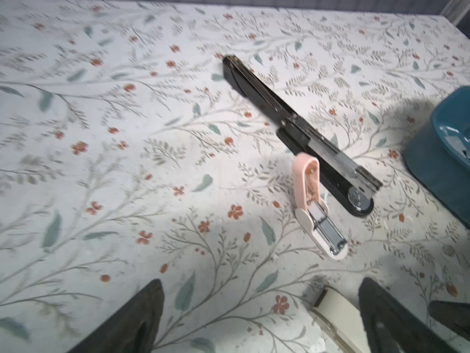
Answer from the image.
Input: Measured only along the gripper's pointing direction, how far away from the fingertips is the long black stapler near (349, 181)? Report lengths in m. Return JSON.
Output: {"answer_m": 0.141}
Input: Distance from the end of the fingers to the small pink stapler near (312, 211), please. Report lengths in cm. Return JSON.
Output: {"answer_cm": 13.2}
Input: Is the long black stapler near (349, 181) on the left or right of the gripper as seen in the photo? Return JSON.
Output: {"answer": "right"}
